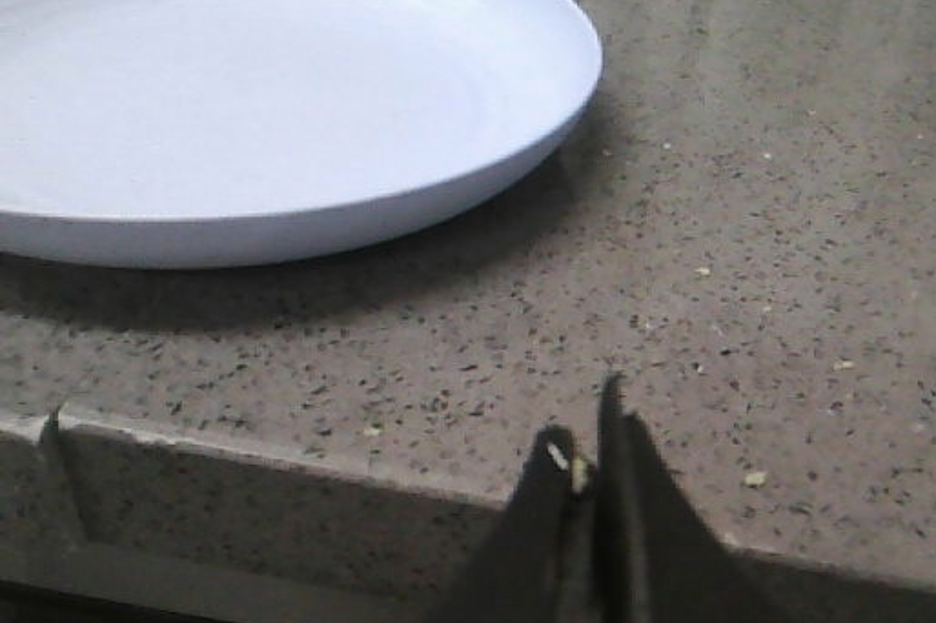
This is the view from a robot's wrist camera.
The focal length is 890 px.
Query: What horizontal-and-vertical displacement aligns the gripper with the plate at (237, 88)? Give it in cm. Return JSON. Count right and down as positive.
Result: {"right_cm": -11.5, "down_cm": -1.7}
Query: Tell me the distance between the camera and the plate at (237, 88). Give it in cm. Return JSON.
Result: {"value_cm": 29.5}
